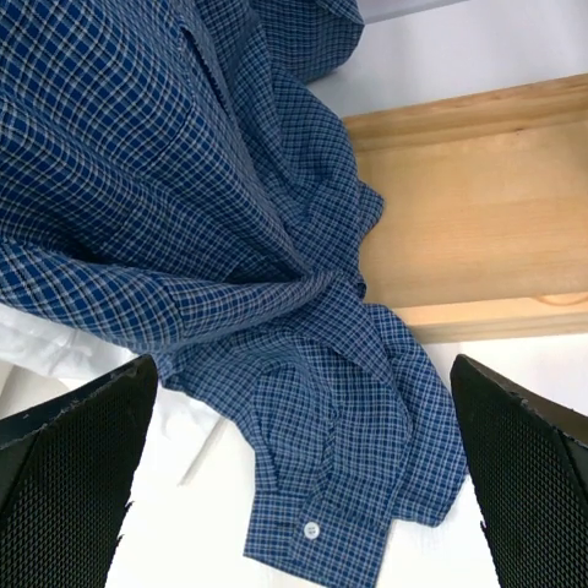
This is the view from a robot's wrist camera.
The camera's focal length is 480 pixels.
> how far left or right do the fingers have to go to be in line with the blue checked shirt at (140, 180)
0.082 m to the left, roughly.
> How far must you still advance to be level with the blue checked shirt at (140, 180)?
0.116 m along the approach axis.
